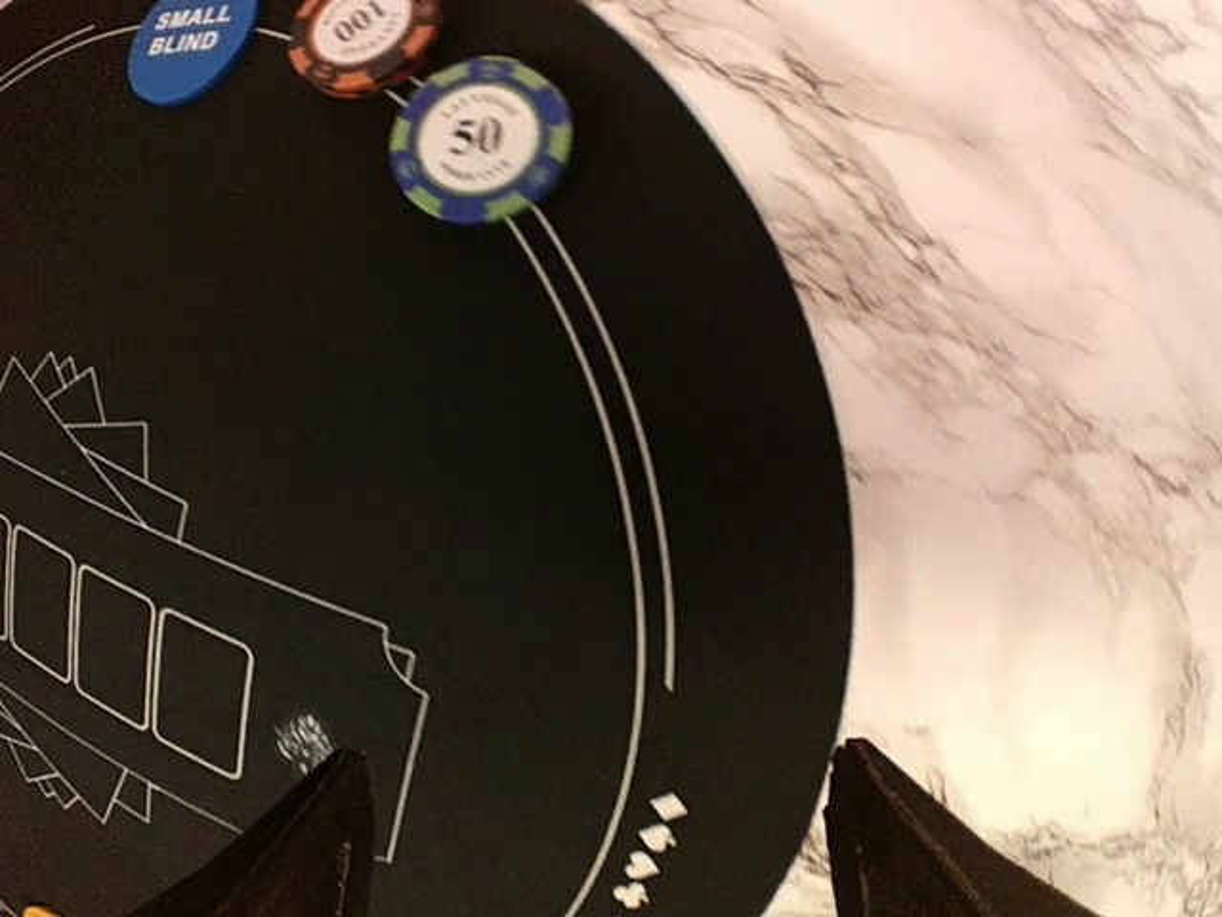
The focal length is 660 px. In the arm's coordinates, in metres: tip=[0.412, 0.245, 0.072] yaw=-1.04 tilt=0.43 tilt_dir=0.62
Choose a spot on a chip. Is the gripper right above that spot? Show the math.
Chip: at (482, 138)
Spot straight below the gripper: (608, 665)
Gap right in the picture ≈ -0.026 m
Gap up in the picture ≈ 0.120 m
Picture right, in the arm's axes = (cos(yaw), sin(yaw)) = (cos(-1.04), sin(-1.04)) = (0.506, -0.862)
Picture up, in the arm's axes = (-sin(yaw), cos(yaw)) = (0.862, 0.506)
Move = gap right × picture right + gap up × picture up = -0.026 × (0.506, -0.862) + 0.120 × (0.862, 0.506) = (0.090, 0.083) m
Target = tip + move = (0.412, 0.245) + (0.090, 0.083) = (0.502, 0.328) m
Length of the move = √(0.090² + 0.083²) = 0.122 m
Lined up (within 0.02 m)? 0.122 ≥ 0.02, so no
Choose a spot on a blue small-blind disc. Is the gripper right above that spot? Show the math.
Blue small-blind disc: at (188, 42)
Spot straight below the gripper: (608, 665)
Gap right in the picture ≈ -0.124 m
Gap up in the picture ≈ 0.175 m
Picture right, in the arm's axes = (cos(yaw), sin(yaw)) = (cos(-1.04), sin(-1.04)) = (0.506, -0.862)
Picture up, in the arm's axes = (-sin(yaw), cos(yaw)) = (0.862, 0.506)
Move = gap right × picture right + gap up × picture up = -0.124 × (0.506, -0.862) + 0.175 × (0.862, 0.506) = (0.088, 0.195) m
Target = tip + move = (0.412, 0.245) + (0.088, 0.195) = (0.500, 0.440) m
Length of the move = √(0.088² + 0.195²) = 0.214 m
Lined up (within 0.02 m)? 0.214 ≥ 0.02, so no
